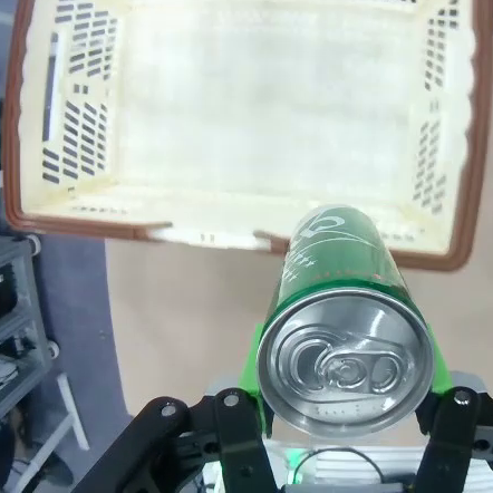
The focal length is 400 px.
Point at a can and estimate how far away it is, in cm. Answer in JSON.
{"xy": [347, 361], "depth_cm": 10.5}
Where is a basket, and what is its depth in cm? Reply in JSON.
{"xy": [199, 102], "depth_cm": 45.3}
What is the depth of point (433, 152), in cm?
35.1
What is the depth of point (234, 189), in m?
0.475
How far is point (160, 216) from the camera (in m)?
0.323
